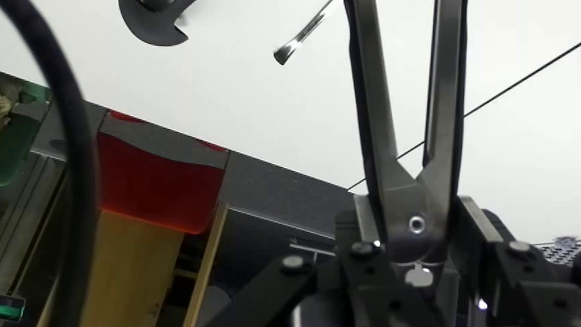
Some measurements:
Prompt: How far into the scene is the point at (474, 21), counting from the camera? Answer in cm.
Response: 51.6 cm, roughly.

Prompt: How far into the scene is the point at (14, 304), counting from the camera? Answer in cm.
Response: 317.3 cm, roughly.

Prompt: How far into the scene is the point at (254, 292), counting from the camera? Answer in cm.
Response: 11.2 cm, roughly.

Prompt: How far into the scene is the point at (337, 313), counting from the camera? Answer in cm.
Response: 12.2 cm, roughly.

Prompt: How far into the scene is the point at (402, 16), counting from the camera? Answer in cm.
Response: 53.5 cm, roughly.

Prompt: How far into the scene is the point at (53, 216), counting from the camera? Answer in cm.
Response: 374.3 cm, roughly.

